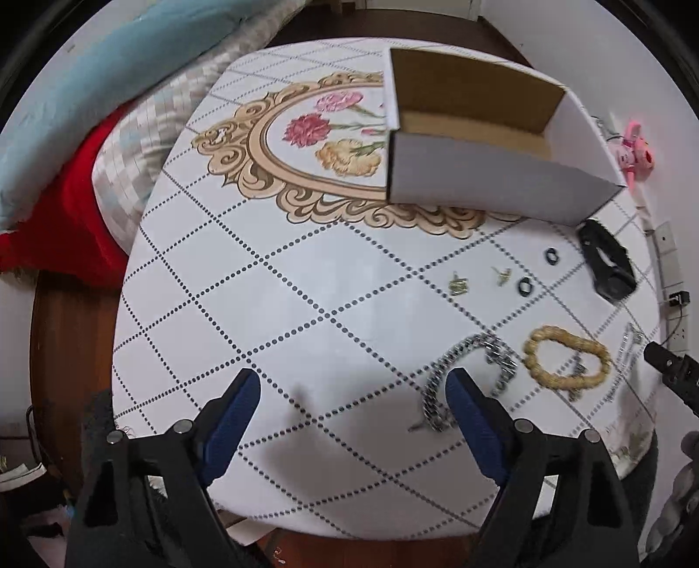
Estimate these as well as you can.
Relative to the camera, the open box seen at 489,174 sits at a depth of 5.4in.
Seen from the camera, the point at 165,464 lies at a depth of 1.9in.
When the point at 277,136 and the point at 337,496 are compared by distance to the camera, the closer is the point at 337,496.
